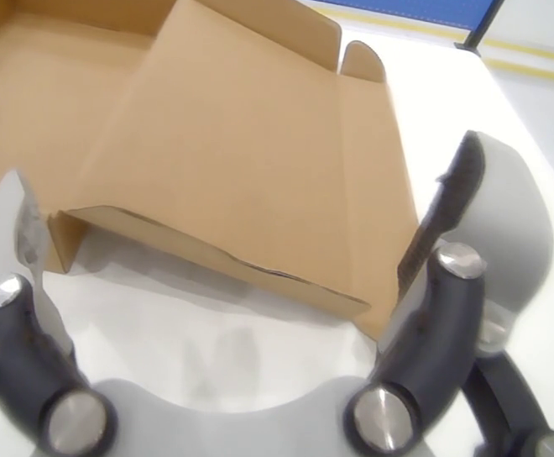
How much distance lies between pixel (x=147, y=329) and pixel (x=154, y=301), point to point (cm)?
1.9 cm
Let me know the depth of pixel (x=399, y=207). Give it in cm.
37.4 cm
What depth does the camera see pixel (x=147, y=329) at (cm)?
27.0 cm
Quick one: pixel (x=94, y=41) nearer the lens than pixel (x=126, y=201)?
nope
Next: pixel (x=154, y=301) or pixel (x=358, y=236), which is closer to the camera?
pixel (x=154, y=301)
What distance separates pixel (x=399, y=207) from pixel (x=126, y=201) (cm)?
23.8 cm
